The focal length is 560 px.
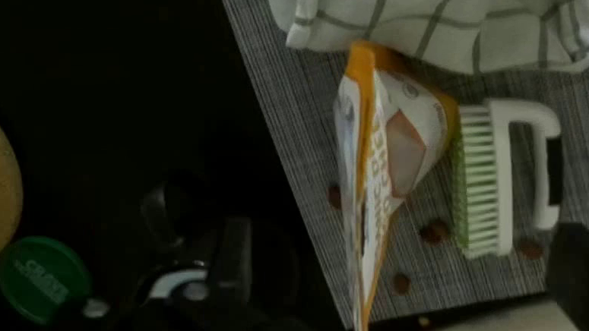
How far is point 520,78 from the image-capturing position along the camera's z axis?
36.3 cm

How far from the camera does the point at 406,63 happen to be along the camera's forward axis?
357 millimetres

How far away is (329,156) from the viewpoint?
398mm

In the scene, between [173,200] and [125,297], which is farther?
[125,297]

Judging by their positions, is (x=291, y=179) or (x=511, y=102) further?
(x=291, y=179)

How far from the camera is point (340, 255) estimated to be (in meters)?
0.422

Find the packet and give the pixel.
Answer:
(392,143)

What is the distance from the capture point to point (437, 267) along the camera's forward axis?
0.415 m

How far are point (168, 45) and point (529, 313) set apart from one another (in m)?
0.331

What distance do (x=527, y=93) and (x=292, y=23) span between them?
16.3cm

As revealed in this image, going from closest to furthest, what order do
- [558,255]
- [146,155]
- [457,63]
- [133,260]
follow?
[558,255] → [457,63] → [146,155] → [133,260]

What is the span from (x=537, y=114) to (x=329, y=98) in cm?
13.4

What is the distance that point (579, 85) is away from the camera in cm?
35.9

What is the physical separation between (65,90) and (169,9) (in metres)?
0.107

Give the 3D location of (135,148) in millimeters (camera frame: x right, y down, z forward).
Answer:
(-122, -13, 427)

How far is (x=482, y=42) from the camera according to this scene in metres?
0.333

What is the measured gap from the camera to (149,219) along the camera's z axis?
346 mm

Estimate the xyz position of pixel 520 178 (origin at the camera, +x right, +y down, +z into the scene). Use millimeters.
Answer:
(154, 9, 380)
